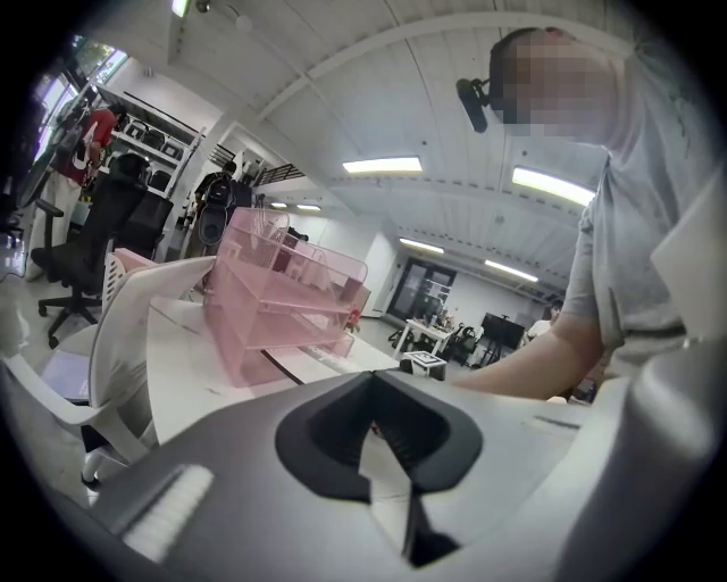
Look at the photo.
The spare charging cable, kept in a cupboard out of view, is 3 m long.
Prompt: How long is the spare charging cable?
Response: 3 m

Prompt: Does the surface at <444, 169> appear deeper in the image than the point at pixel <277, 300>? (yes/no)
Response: Yes

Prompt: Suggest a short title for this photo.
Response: Gripper's view of a busy workspace

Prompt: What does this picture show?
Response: A wide-angle view of a bright office or workshop, with a pink mesh rack on a white desk, office chairs, and a person in a grey T-shirt on the right.

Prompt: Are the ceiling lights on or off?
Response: The ceiling lights are on.

